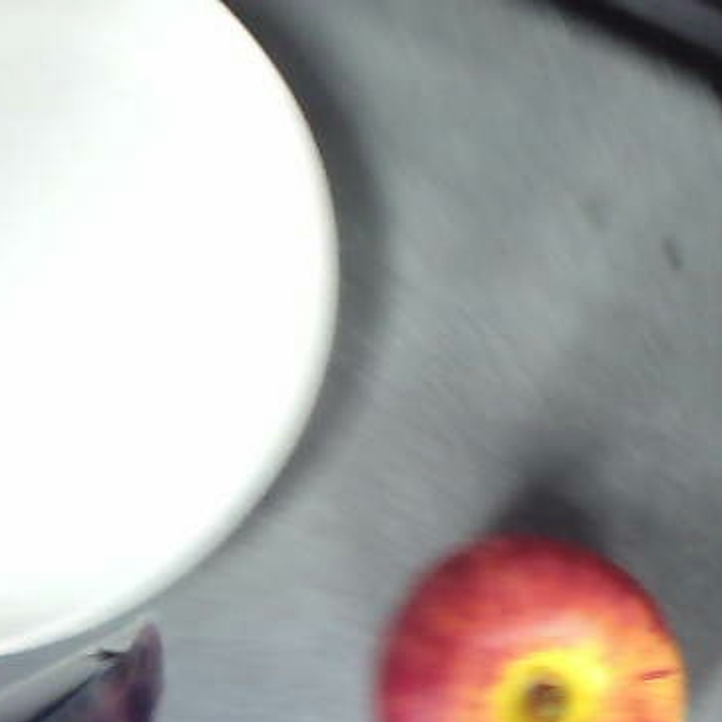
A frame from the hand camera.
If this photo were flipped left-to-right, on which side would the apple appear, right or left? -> left
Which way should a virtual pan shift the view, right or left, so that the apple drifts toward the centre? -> right
